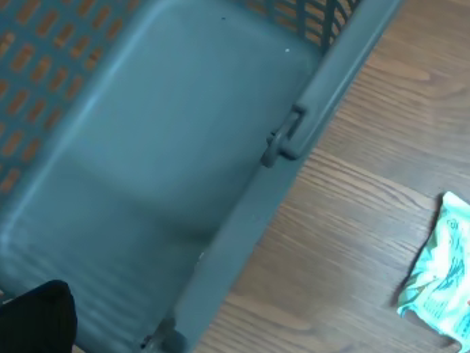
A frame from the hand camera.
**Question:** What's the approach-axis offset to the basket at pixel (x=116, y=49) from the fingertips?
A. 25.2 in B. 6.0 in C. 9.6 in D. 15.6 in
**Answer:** D.

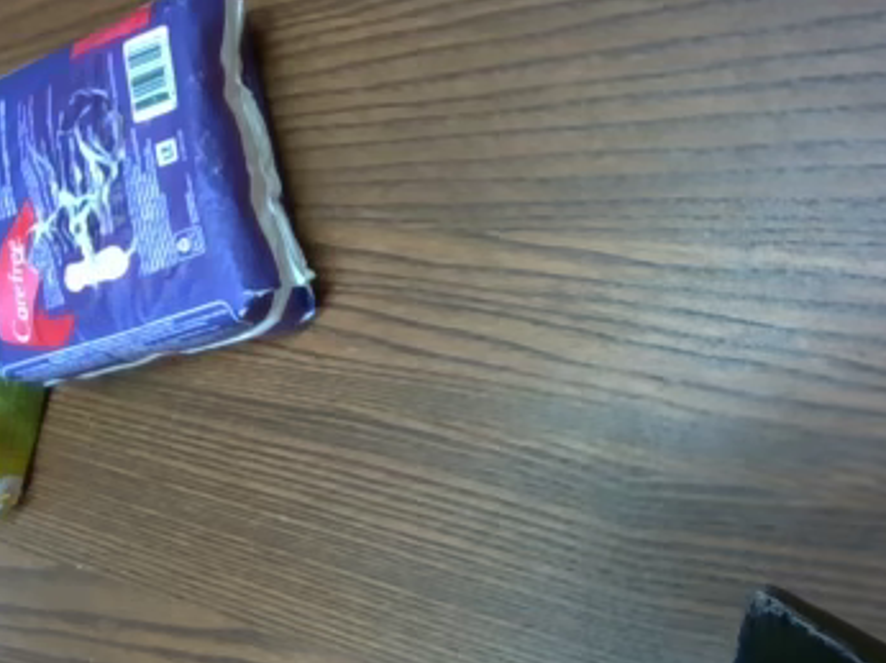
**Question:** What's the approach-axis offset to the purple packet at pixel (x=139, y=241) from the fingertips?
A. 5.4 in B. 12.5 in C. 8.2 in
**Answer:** C.

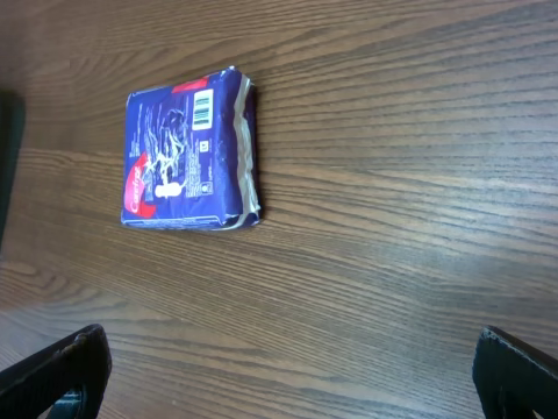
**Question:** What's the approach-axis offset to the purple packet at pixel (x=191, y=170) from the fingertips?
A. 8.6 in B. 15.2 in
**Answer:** A.

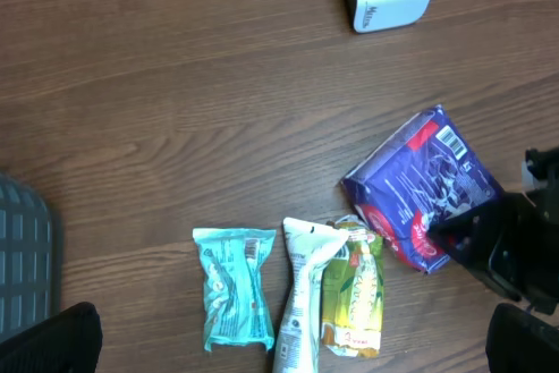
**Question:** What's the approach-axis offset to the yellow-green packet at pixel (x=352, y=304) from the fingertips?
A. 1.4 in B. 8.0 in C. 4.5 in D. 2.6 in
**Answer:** B.

